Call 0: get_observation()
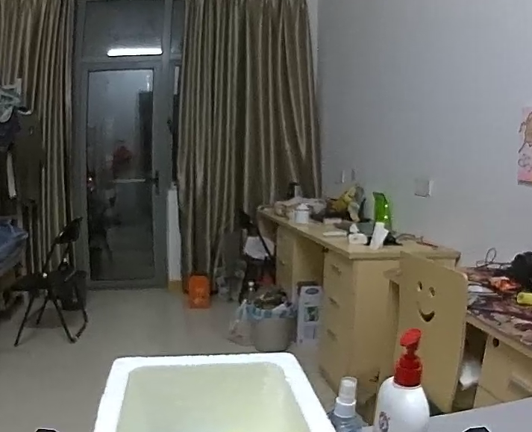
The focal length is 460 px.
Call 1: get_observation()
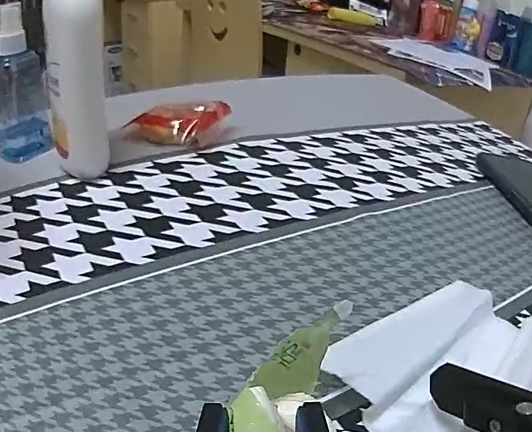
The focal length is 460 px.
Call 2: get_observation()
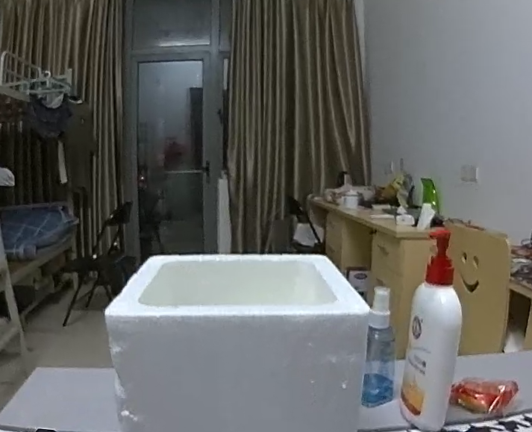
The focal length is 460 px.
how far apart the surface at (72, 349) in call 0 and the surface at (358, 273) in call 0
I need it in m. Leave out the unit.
1.77
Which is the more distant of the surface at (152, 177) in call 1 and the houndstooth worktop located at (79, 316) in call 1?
surface at (152, 177) in call 1
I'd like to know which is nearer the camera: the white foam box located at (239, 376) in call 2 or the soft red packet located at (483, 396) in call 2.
white foam box
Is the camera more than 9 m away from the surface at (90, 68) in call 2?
No.
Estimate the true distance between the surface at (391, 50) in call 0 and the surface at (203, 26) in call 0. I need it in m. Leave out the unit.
1.72
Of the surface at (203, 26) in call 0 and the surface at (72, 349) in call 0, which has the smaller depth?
surface at (72, 349) in call 0
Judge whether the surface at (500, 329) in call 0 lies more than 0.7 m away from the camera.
Yes.
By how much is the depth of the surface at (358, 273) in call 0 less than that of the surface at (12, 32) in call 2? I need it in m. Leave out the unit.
1.59
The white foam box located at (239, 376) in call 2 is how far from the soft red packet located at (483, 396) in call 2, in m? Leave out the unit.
0.31
